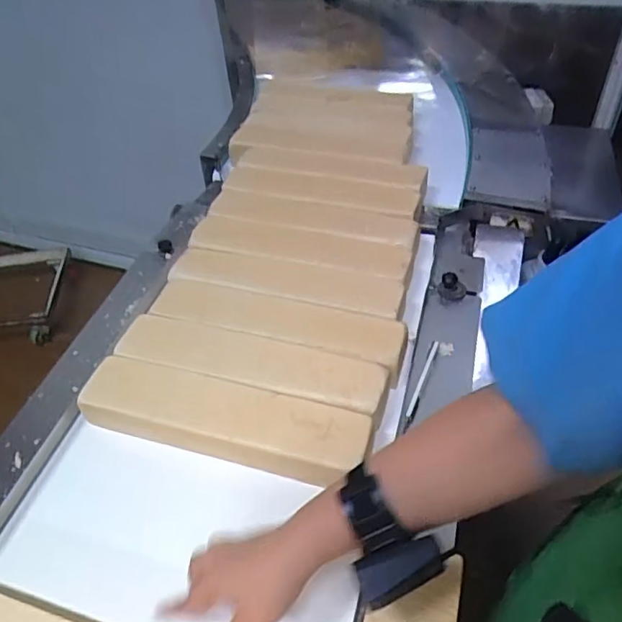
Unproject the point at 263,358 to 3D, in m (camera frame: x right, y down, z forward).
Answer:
(-0.060, 0.060, 0.681)

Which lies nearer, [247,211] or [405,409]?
[405,409]

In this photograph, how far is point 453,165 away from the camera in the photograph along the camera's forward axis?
3.697ft

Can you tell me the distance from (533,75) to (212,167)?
844mm

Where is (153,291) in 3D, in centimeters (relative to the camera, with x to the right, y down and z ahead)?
(-24.9, -3.0, 84.5)

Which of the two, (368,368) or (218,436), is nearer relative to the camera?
(218,436)

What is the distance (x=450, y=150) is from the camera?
1137 millimetres

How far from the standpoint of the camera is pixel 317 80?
134.6 centimetres

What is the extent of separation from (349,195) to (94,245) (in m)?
1.591

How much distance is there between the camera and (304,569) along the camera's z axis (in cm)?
42.5

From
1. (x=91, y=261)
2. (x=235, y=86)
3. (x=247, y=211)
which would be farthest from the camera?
(x=91, y=261)

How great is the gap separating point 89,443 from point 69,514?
0.088m

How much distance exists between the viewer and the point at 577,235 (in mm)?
914

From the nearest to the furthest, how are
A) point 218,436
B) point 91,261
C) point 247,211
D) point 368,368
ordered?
point 218,436 < point 368,368 < point 247,211 < point 91,261

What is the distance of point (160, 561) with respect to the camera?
57.3 centimetres

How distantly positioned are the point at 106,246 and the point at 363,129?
1.428 meters

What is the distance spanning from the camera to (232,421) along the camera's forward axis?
609 millimetres

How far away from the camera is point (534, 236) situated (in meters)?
0.933

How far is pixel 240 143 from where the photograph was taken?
1.051 metres

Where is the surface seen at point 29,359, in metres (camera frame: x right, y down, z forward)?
(-1.051, 0.181, 1.990)

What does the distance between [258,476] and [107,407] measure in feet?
0.648

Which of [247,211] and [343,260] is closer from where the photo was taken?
[343,260]

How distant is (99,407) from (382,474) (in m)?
0.374
